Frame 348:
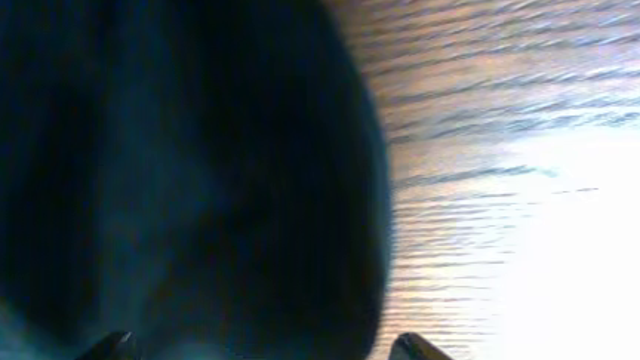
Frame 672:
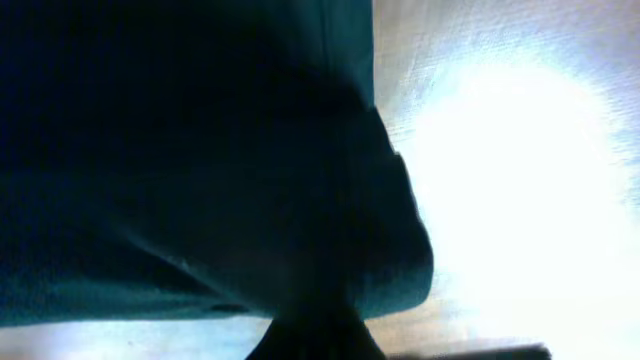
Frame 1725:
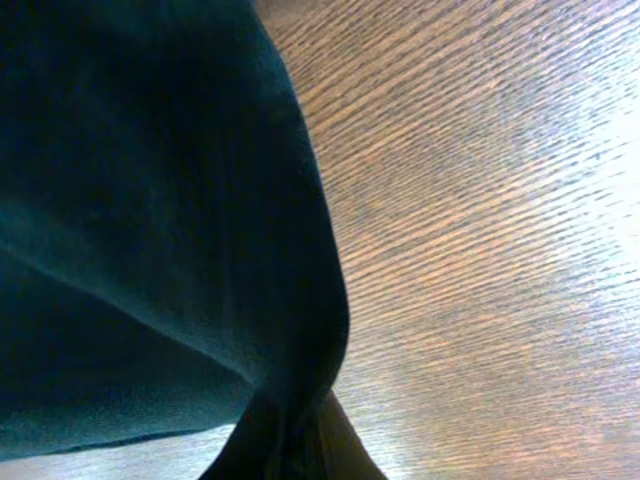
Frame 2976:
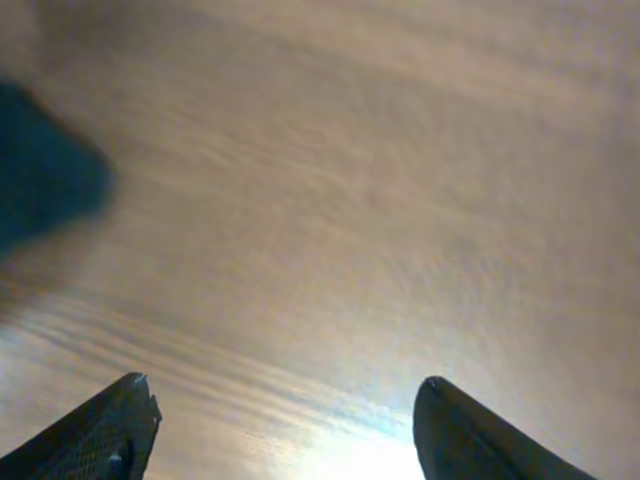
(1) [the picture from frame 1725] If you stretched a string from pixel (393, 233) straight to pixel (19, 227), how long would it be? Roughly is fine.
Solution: Around 14 cm.
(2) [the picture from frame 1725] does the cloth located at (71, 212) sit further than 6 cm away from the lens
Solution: Yes.
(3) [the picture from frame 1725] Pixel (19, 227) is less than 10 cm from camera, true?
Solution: No.
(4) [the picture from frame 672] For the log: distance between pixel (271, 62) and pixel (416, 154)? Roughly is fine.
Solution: Around 9 cm.
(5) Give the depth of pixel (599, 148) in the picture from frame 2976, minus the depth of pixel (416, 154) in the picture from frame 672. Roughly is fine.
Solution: 16 cm.
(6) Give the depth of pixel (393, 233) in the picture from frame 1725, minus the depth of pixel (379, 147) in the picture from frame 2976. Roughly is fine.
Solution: -19 cm.
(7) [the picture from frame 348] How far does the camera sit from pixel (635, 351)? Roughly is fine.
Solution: Around 12 cm.
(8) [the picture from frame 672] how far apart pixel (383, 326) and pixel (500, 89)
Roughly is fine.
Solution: Around 21 cm.
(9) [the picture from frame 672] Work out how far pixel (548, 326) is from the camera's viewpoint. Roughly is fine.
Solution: Around 27 cm.
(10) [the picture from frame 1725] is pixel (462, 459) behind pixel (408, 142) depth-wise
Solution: Yes.
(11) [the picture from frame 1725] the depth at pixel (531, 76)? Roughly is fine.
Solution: Around 11 cm.
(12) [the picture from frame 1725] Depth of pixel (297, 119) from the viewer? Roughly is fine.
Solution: Around 12 cm.
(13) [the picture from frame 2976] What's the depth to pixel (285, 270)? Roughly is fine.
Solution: Around 32 cm.
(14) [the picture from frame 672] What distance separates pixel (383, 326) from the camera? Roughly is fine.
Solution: Around 28 cm.
